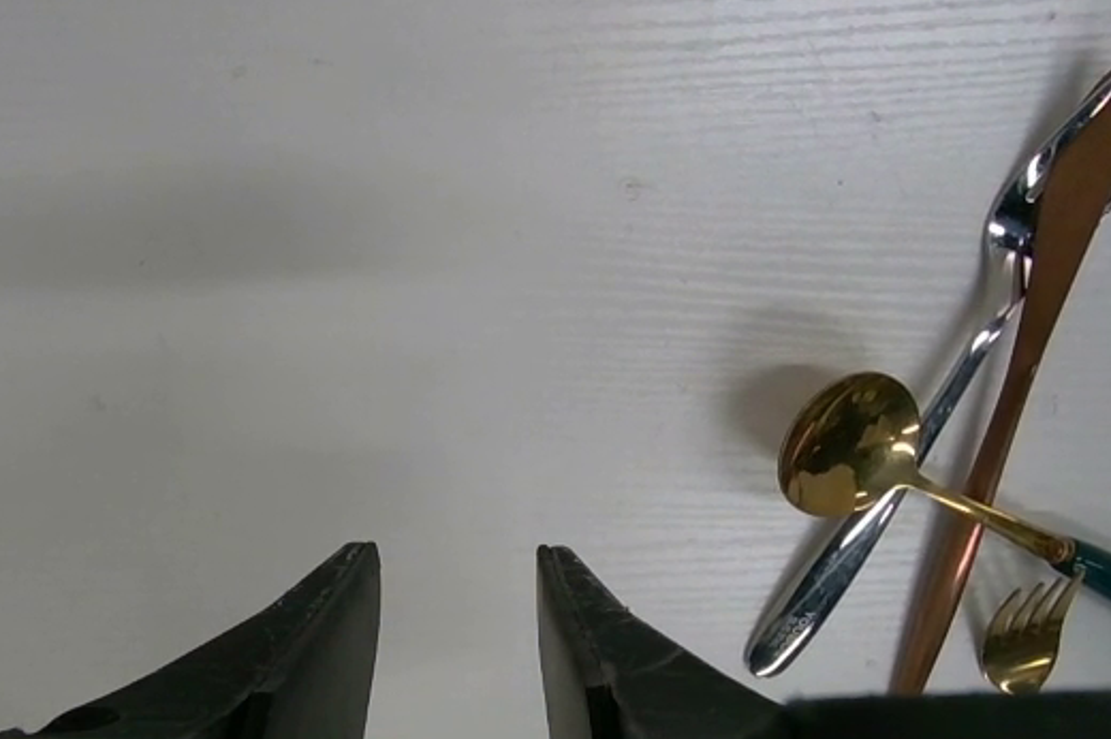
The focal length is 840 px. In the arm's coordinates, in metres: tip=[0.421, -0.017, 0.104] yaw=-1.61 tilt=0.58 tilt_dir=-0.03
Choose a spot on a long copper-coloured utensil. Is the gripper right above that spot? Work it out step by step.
Long copper-coloured utensil: pixel (1084, 171)
Going straight down, the gripper lands at: (466, 434)
Error right in the picture ≈ 0.152 m
Error up in the picture ≈ 0.068 m
Picture right, in the arm's axes = (cos(yaw), sin(yaw)) = (cos(-1.61), sin(-1.61)) = (-0.039, -0.999)
Picture up, in the arm's axes = (-sin(yaw), cos(yaw)) = (0.999, -0.039)
Move = error right × picture right + error up × picture up = 0.152 × (-0.039, -0.999) + 0.068 × (0.999, -0.039) = (0.062, -0.154) m
Target = tip + move = (0.421, -0.017) + (0.062, -0.154) = (0.483, -0.171) m
Length of the move = √(0.062² + (-0.154)²) = 0.166 m
Lined up (within 0.02 m)? 0.166 ≥ 0.02, so no
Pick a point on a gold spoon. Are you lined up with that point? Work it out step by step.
Gold spoon: pixel (847, 453)
Going straight down, the gripper lands at: (466, 434)
Error right in the picture ≈ 0.094 m
Error up in the picture ≈ 0.003 m
Picture right, in the arm's axes = (cos(yaw), sin(yaw)) = (cos(-1.61), sin(-1.61)) = (-0.039, -0.999)
Picture up, in the arm's axes = (-sin(yaw), cos(yaw)) = (0.999, -0.039)
Move = error right × picture right + error up × picture up = 0.094 × (-0.039, -0.999) + 0.003 × (0.999, -0.039) = (-0.001, -0.094) m
Target = tip + move = (0.421, -0.017) + (-0.001, -0.094) = (0.420, -0.111) m
Length of the move = √((-0.001)² + (-0.094)²) = 0.094 m
Lined up (within 0.02 m)? 0.094 ≥ 0.02, so no
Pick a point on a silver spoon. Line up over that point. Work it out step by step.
Silver spoon: pixel (789, 624)
Going straight down, the gripper lands at: (466, 434)
Error right in the picture ≈ 0.097 m
Error up in the picture ≈ -0.061 m
Picture right, in the arm's axes = (cos(yaw), sin(yaw)) = (cos(-1.61), sin(-1.61)) = (-0.039, -0.999)
Picture up, in the arm's axes = (-sin(yaw), cos(yaw)) = (0.999, -0.039)
Move = error right × picture right + error up × picture up = 0.097 × (-0.039, -0.999) + (-0.061) × (0.999, -0.039) = (-0.065, -0.095) m
Target = tip + move = (0.421, -0.017) + (-0.065, -0.095) = (0.356, -0.112) m
Length of the move = √((-0.065)² + (-0.095)²) = 0.115 m
Lined up before the move (within 0.02 m)? 0.115 ≥ 0.02, so no
